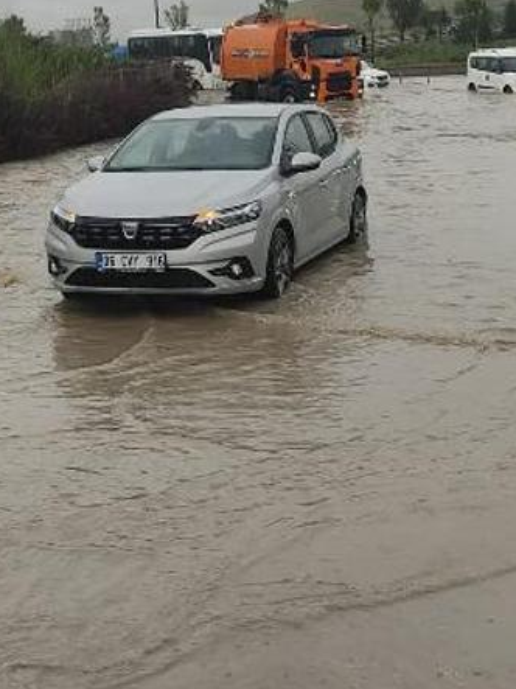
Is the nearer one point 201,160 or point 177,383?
point 177,383

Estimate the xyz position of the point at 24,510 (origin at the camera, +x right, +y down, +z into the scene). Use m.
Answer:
(-1.00, 0.71, 5.54)

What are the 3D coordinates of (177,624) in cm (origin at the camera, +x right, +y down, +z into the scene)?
(-27, 94, 439)

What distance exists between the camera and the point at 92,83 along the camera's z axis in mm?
29348

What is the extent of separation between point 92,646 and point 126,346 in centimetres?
467

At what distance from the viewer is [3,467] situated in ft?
20.3

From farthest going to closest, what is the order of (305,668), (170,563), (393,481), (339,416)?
(339,416) > (393,481) > (170,563) > (305,668)

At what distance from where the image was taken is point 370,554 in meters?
4.94

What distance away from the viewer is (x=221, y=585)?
15.4ft

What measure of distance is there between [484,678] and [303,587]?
0.91m

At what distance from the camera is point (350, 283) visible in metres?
10.7

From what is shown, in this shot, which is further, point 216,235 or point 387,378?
point 216,235

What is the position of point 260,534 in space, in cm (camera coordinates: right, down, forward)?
(1, 76, 521)

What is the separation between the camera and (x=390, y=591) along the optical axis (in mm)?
4585

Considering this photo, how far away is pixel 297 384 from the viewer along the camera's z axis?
24.9 ft

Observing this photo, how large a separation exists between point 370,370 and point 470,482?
222 cm

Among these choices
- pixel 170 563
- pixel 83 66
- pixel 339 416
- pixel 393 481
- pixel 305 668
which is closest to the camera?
pixel 305 668

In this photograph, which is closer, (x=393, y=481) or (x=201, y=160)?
(x=393, y=481)

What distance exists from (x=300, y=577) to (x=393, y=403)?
2497 millimetres

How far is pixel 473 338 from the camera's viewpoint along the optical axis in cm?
862

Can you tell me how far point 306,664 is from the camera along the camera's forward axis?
4.07m

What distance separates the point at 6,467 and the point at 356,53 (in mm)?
35944

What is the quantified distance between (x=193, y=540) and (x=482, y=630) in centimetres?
136
